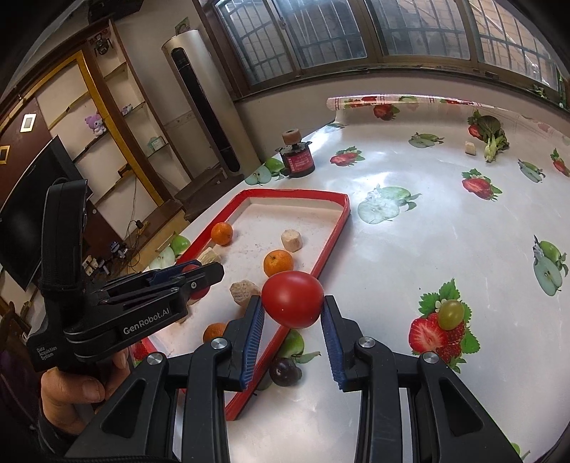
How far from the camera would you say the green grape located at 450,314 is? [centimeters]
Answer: approximately 14.3cm
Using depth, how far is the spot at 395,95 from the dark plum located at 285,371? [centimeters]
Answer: approximately 57.8cm
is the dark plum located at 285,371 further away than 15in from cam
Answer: no
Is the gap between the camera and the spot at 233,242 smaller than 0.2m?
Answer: no
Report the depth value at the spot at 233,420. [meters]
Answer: approximately 0.154m
